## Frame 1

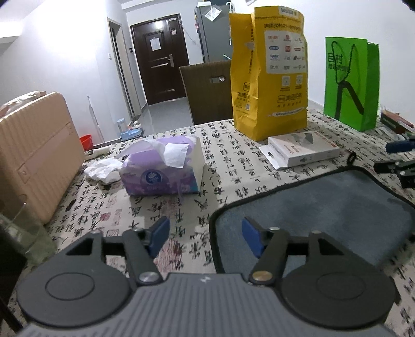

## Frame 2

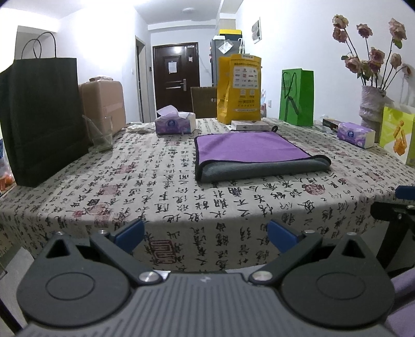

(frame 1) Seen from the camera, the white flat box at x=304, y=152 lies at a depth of 33.2cm.
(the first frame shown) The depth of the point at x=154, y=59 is 375.4cm.
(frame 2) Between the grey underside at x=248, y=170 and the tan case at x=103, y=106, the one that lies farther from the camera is the tan case.
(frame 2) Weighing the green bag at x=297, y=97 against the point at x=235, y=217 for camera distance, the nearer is the point at x=235, y=217.
